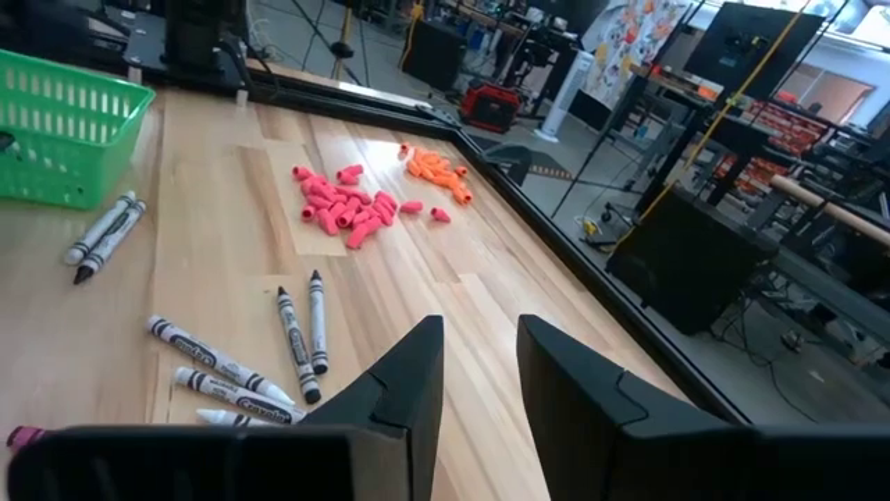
> What's the approach-axis offset to the silvery-grey crayon at (209, 355) from the fingertips?
0.107 m
> What's the gripper-frame vertical offset between the gripper's line and the green tray at (73, 110)?
up by 0.037 m
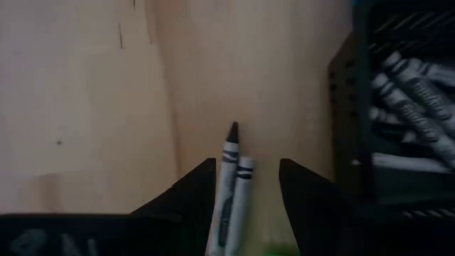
> What's the approach-axis offset to the silvery crayon at (416, 84) from the fingertips?
0.024 m
> What's the gripper-frame vertical offset between the gripper's line and the silvery crayon at (416, 84)?
up by 0.037 m
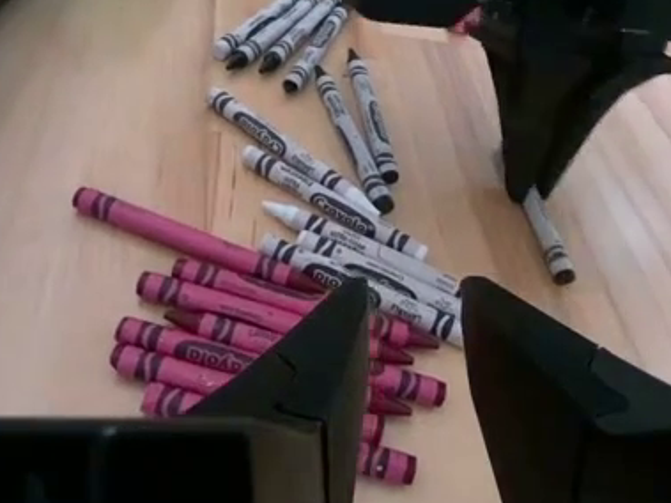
> What's the approach-axis offset to the maroon crayon at (96, 204) from the fingertips?
0.086 m
> What's the gripper-frame vertical offset between the gripper's line and the grey crayon at (328, 29)?
up by 0.032 m
